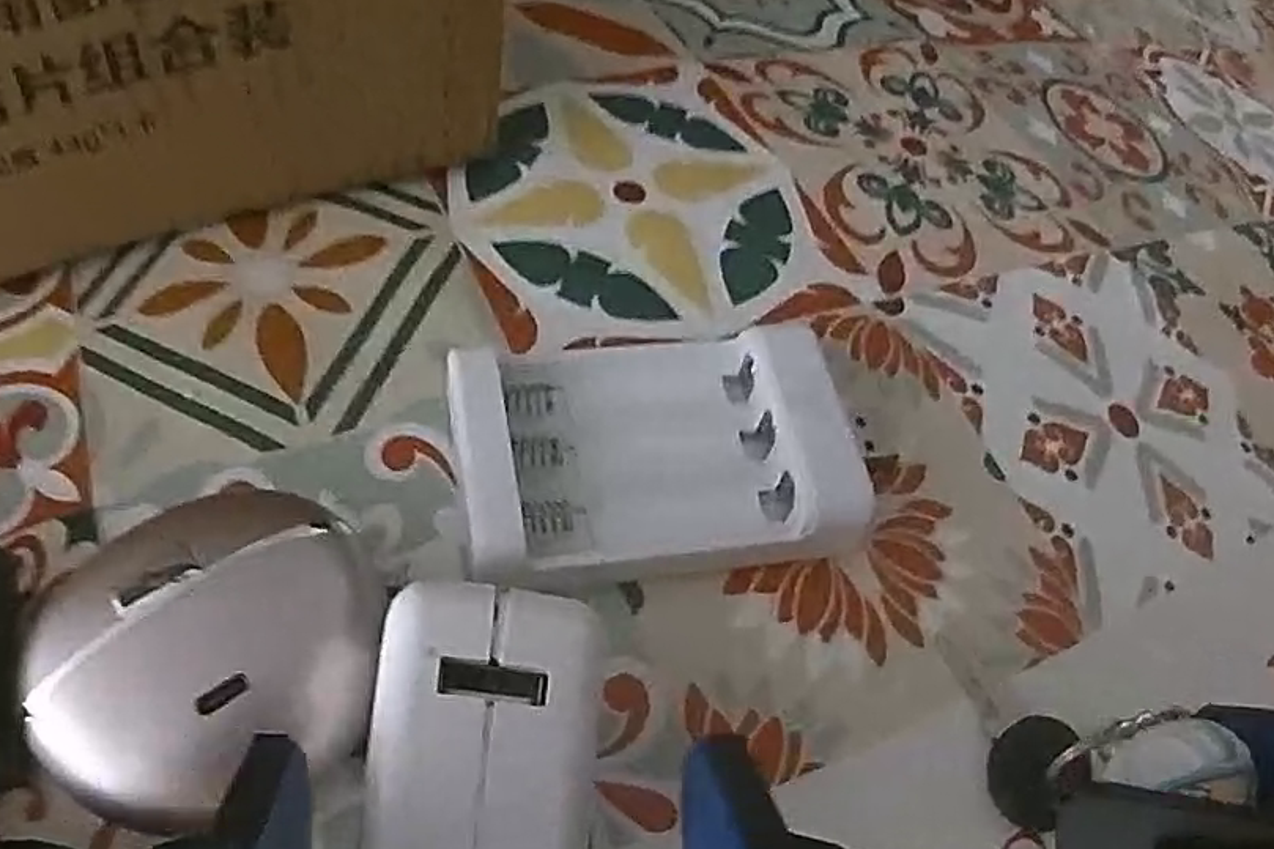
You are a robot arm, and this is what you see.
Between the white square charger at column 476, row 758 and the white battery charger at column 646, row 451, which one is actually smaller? the white square charger
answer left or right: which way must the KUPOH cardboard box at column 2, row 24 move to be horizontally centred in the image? right
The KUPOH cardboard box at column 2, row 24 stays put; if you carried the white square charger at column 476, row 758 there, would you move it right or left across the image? left
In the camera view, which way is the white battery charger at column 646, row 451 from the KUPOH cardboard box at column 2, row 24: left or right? right
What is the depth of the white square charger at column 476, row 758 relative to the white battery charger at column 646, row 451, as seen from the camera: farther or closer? closer
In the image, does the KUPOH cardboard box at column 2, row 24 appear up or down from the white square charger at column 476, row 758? up
